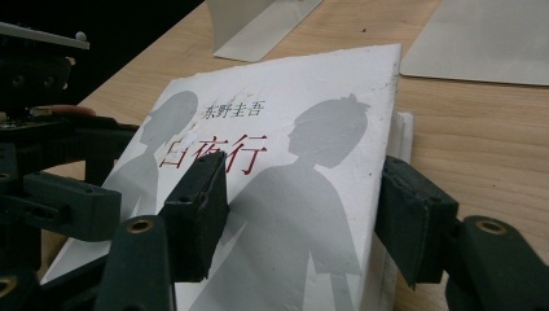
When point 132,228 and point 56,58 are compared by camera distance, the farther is point 56,58.
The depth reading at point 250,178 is 4.0 inches.
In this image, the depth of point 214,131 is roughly 5.3 inches.
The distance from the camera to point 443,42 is 7.5 inches.
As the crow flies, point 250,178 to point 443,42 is 6.9 inches.
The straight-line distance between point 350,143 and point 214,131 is 2.7 inches.
